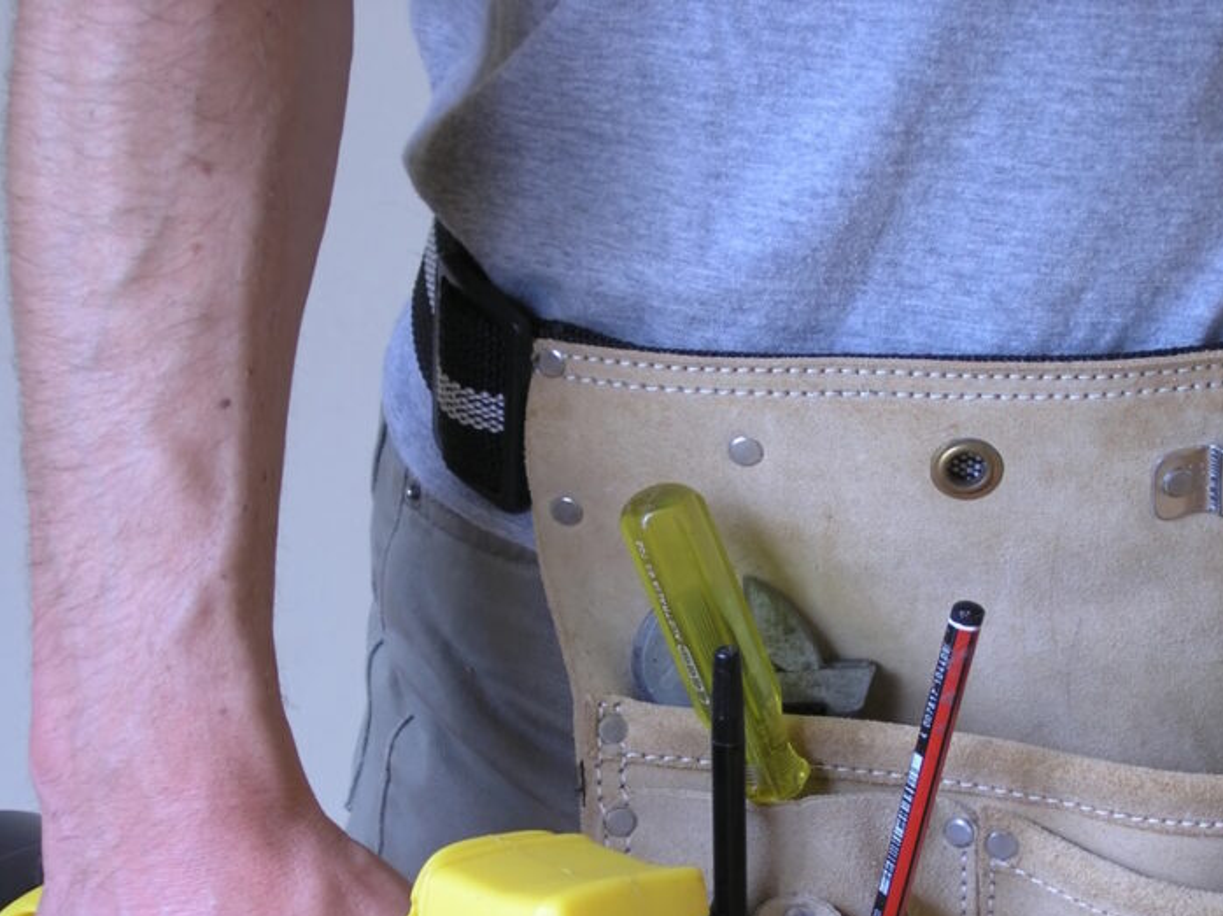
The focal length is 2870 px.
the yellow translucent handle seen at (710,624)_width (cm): 2
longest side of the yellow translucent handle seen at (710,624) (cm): 9
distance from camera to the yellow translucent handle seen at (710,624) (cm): 77
